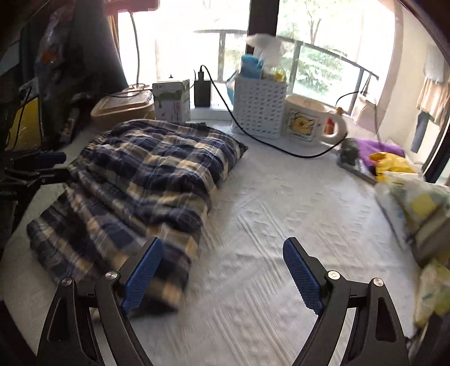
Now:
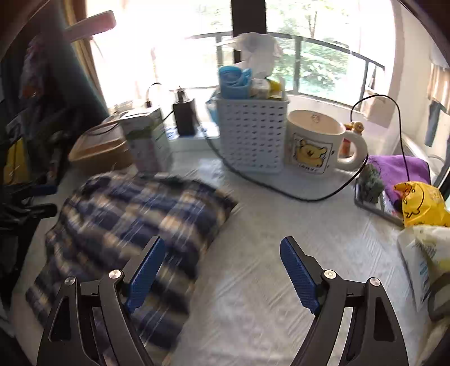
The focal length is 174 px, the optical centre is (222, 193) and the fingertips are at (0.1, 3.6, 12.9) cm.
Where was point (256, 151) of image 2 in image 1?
[262, 118]
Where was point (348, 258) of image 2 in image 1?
[335, 196]
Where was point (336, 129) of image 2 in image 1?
[322, 109]
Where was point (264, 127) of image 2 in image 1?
[269, 101]
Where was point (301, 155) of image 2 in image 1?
[295, 125]
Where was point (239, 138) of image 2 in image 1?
[249, 107]
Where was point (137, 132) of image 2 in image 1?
[168, 94]
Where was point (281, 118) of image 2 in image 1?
[282, 95]
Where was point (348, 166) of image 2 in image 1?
[331, 140]
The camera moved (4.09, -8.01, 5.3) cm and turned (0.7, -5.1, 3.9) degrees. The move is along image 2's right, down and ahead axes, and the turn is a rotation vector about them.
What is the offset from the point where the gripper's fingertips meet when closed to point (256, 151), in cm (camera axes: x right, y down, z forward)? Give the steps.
In image 1: (262, 118)
Lens distortion: too large to triangulate
Depth ≈ 23.2 cm
Right of the camera ≈ 4.7 cm
Down from the camera ≈ -5.8 cm
From the fingertips = (right, down, depth) − fingertips = (4.7, -5.8, 23.2) − (0.1, 3.6, 12.9) = (4.6, -9.4, 10.3) cm
Between the fingers? no
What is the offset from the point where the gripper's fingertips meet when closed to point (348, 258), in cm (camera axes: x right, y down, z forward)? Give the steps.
In image 1: (335, 196)
Lens distortion: too large to triangulate
Depth ≈ 14.9 cm
Right of the camera ≈ 14.4 cm
Down from the camera ≈ 7.5 cm
From the fingertips = (right, down, depth) − fingertips = (14.4, 7.5, 14.9) − (0.1, 3.6, 12.9) = (14.3, 3.9, 2.0) cm
Between the fingers? no
